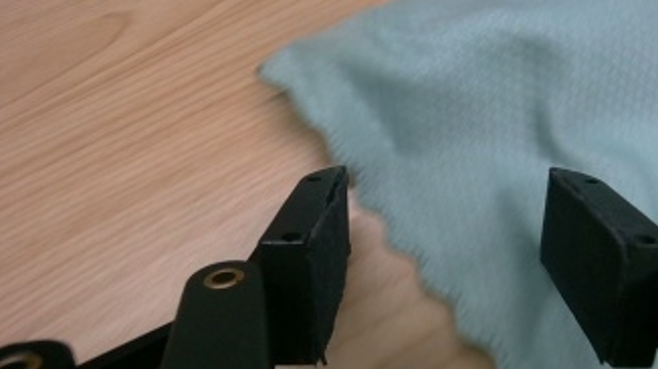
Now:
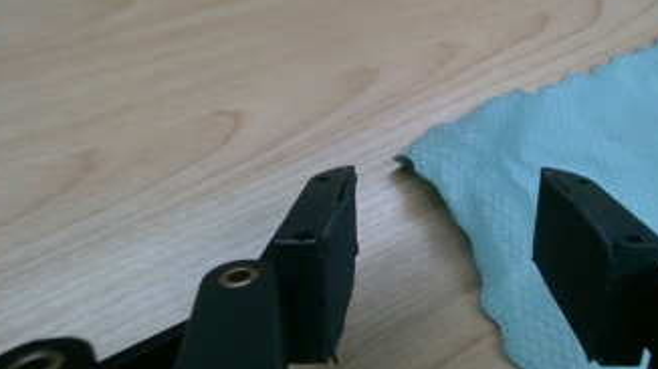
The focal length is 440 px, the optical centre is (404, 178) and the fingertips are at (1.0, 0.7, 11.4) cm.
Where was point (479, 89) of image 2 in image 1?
out of view
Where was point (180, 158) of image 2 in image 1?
[70, 58]
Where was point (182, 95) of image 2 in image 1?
[75, 4]
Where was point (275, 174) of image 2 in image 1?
[159, 64]
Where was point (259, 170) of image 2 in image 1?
[144, 62]
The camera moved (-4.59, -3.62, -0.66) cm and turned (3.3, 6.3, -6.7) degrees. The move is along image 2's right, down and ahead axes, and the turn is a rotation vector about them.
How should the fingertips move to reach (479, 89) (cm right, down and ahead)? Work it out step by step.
Same point in image 1: out of view, so can't triangulate
Depth ≈ 16.3 cm
Right of the camera = (x - centre x) * depth / focal length = (479 - 404) * 16.3 / 440 = 2.8 cm
Down from the camera = (y - centre y) * depth / focal length = (89 - 178) * 16.3 / 440 = -3.3 cm
From the fingertips = (right, down, depth) - fingertips = (2.8, -3.3, 16.3) - (1.0, 0.7, 11.4) = (1.8, -4.0, 4.9) cm
Would closing now pinch that exact spot? no
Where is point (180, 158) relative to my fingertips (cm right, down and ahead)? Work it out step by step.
Same point in image 1: (70, 58)
Lens distortion: small
With the camera's turn undone = (70, 58) rotated by (-3.3, -6.3, 6.7) degrees = (10, 31)
Shift in x = 10 - 180 = -170 px
Pixels from centre = 10 - 404 = -394 px
Depth = (focal length * move right - pixels from centre * move ahead) / shift = (440 * (-4.59) - (-394) * (-0.66)) / (-170) = (-2019.6 - 260.04) / (-170) = -2279.64 / (-170) = 13.4 cm
Right of the camera = (x - centre x) * depth / focal length = (180 - 404) * 13.4 / 440 = -6.8 cm
Down from the camera = (y - centre y) * depth / focal length = (158 - 178) * 13.4 / 440 = -0.6 cm
From the fingertips = (right, down, depth) - fingertips = (-6.8, -0.6, 13.4) - (1.0, 0.7, 11.4) = (-7.8, -1.3, 2.0) cm
Would closing now pinch that exact spot? no
